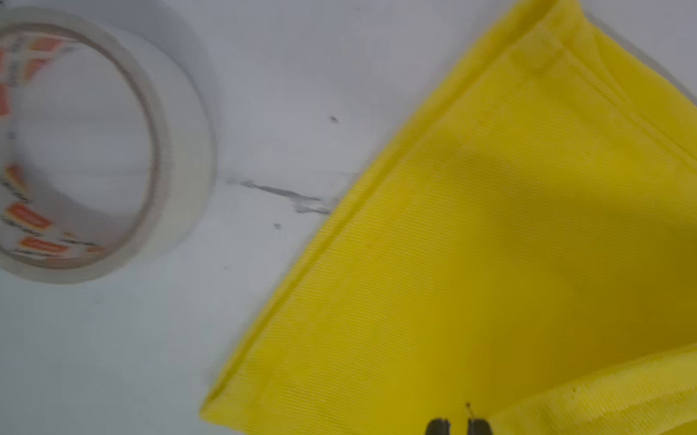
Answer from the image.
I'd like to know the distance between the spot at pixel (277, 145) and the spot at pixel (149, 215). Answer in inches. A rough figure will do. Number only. 2
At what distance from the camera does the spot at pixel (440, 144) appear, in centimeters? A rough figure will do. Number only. 16
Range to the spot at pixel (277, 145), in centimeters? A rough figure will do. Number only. 18
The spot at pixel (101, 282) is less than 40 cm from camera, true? Yep
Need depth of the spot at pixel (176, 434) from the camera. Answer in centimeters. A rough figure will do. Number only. 21
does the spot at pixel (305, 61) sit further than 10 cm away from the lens Yep
